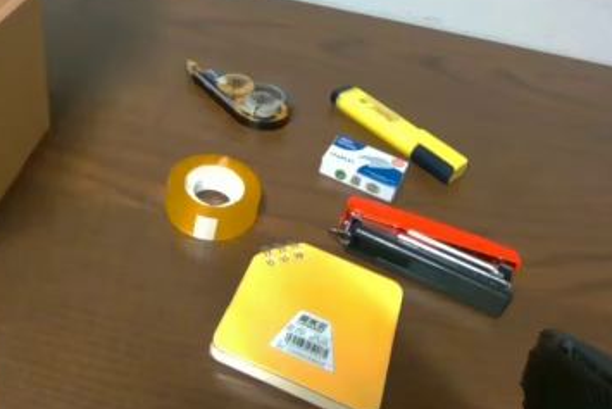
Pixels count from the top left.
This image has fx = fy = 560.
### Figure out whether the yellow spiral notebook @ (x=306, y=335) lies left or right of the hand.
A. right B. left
A. right

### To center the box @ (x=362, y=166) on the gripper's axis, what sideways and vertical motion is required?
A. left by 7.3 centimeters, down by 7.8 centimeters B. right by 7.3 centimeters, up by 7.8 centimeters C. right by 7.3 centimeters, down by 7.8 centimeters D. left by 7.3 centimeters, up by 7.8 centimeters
C. right by 7.3 centimeters, down by 7.8 centimeters

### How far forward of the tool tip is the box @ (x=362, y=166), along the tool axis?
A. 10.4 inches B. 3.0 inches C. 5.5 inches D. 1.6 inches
A. 10.4 inches

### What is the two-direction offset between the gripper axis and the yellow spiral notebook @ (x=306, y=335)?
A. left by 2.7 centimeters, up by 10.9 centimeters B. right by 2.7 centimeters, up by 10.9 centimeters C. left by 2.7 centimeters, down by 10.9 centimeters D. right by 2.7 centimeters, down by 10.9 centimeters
D. right by 2.7 centimeters, down by 10.9 centimeters

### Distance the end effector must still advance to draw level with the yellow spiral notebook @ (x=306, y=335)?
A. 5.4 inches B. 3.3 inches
A. 5.4 inches

